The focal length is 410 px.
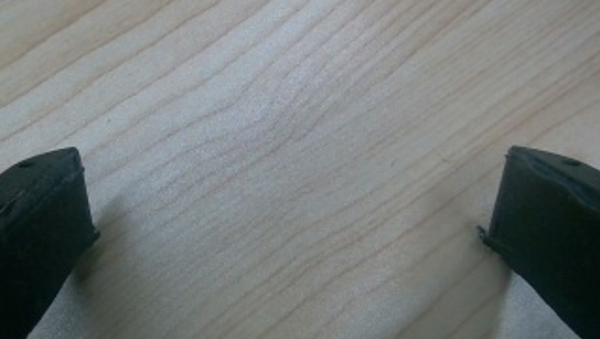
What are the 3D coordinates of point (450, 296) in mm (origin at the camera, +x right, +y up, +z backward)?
(34, -29, -95)

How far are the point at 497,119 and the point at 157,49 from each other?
3.74 inches

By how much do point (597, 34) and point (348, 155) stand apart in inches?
3.36

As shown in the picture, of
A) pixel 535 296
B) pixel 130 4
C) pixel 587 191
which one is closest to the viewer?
pixel 587 191

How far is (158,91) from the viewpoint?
0.353 feet

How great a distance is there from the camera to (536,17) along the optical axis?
0.128 m

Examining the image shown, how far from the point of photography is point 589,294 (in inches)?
2.77

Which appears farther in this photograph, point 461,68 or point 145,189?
point 461,68

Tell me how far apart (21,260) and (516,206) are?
88 millimetres

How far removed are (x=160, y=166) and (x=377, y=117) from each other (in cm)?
5.8

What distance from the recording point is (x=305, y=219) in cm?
9.9

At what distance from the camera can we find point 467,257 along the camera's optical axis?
99 mm

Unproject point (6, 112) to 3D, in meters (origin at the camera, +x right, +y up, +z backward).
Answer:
(-0.078, 0.015, -0.101)

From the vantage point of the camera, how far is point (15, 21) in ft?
0.366

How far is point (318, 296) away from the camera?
3.64 inches

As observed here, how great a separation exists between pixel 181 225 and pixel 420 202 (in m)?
0.058

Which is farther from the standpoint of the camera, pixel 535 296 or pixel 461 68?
pixel 461 68

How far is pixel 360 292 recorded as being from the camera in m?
0.094

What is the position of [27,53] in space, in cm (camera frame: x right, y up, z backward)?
(-7.7, 3.3, -10.8)

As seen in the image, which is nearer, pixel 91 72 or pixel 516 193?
pixel 516 193

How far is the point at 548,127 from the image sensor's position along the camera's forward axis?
0.114 m

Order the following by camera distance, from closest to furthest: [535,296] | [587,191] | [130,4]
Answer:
[587,191]
[535,296]
[130,4]
